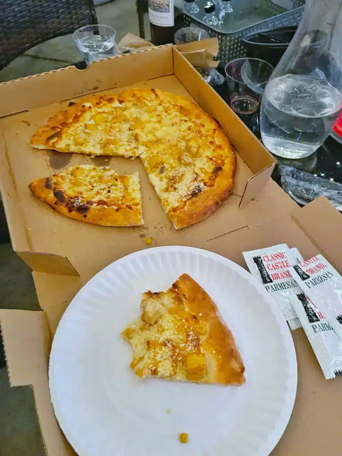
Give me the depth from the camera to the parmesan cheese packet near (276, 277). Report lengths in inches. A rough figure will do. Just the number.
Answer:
22
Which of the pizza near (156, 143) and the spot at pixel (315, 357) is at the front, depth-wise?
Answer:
spot at pixel (315, 357)
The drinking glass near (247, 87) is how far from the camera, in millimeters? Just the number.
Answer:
679
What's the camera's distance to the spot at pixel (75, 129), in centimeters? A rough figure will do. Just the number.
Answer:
71
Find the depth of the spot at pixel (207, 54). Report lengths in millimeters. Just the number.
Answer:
730
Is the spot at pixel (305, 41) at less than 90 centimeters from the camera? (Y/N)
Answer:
Y
